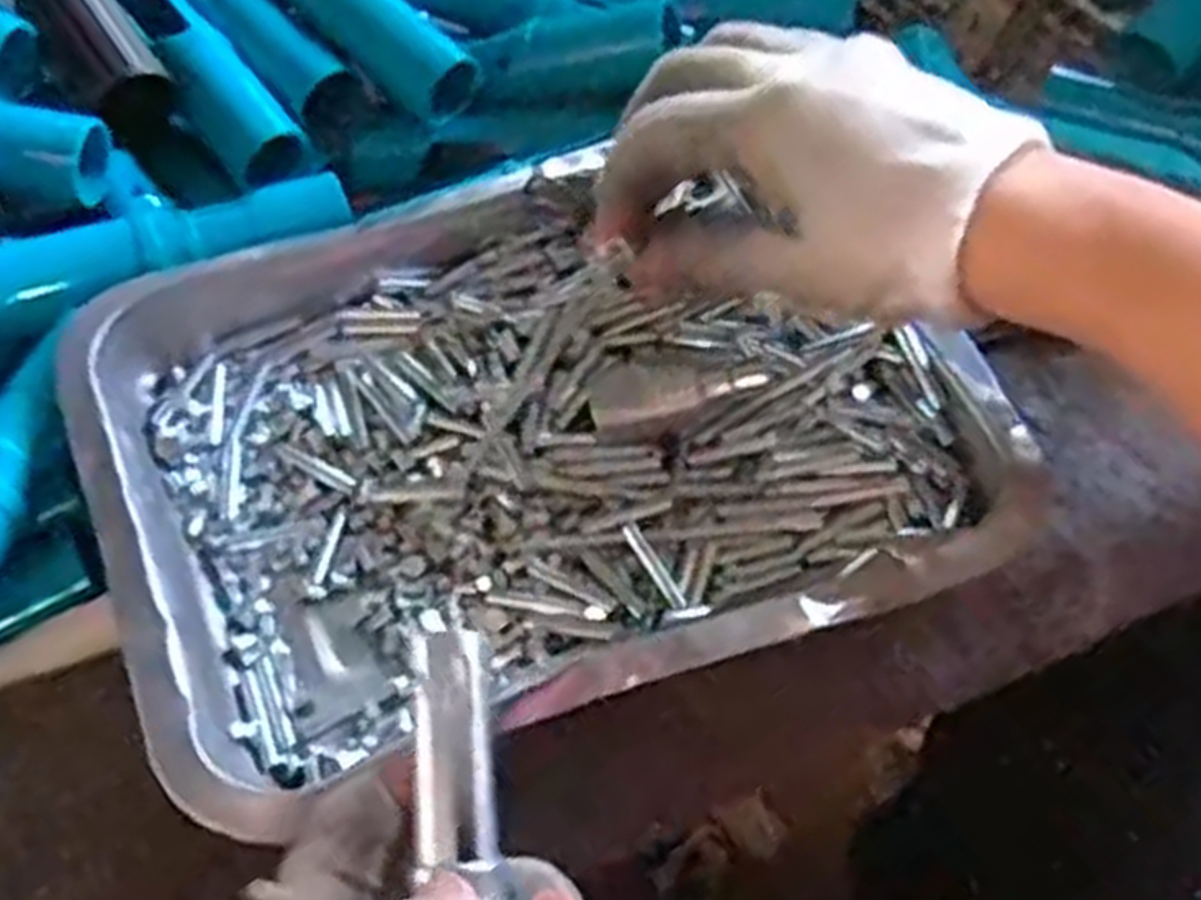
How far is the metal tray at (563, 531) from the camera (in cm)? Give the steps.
Opposite edges: (122, 663), (972, 342)
Physical size ≈ 27.2 cm
Size in pixels = sqrt((972 - 122)^2 + (663 - 342)^2) = 909 px
Focal length ≈ 1270 px
Distance = focal length * physical size / size in pixels = 1270 * 27.2 / 909 = 38.0 cm
